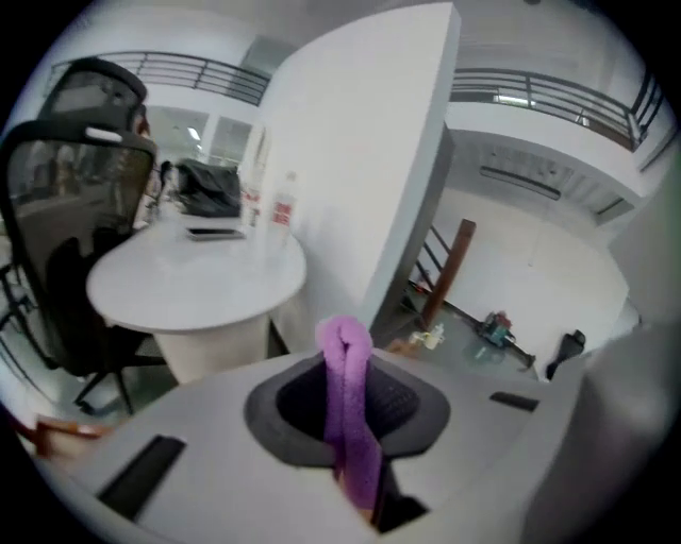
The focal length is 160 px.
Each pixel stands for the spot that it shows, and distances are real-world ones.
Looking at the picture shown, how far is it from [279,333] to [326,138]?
3.379 ft

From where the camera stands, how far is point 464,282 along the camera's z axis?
227.8 centimetres

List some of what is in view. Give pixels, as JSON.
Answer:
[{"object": "folded cloth", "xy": [350, 409]}]

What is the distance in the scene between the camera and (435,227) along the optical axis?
2561 mm

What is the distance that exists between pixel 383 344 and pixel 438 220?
240.2 cm

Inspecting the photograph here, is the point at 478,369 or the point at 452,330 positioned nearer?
the point at 478,369

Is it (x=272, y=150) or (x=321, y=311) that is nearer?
(x=321, y=311)

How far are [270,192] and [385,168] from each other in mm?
910

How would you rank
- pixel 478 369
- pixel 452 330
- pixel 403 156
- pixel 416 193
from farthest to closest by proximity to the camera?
1. pixel 452 330
2. pixel 478 369
3. pixel 416 193
4. pixel 403 156

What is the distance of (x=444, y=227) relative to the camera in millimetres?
2456

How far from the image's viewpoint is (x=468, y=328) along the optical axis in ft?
6.32

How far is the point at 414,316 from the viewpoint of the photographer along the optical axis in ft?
5.28

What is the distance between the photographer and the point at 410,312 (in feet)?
5.43

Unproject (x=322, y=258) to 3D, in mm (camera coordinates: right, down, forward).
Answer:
(-66, -47, 556)

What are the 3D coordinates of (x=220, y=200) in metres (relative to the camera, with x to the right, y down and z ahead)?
(-0.535, -0.319, 0.576)

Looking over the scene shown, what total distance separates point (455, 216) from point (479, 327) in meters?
1.84

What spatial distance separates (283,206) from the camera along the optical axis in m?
0.43

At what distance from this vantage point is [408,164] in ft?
1.04
